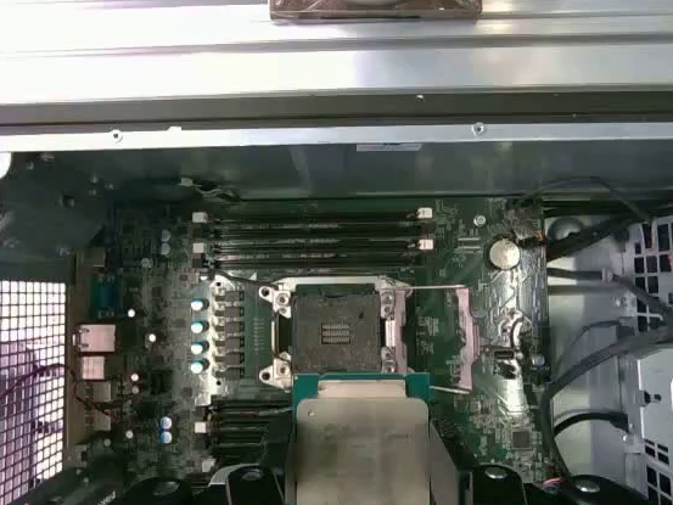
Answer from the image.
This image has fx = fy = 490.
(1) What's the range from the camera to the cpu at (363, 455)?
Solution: roughly 15.7cm
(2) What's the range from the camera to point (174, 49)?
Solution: roughly 36.5cm
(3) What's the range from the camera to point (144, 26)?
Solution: roughly 36.5cm
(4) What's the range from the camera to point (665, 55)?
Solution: roughly 35.6cm
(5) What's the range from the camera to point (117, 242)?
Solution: roughly 33.0cm
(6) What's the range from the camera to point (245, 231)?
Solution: roughly 32.9cm
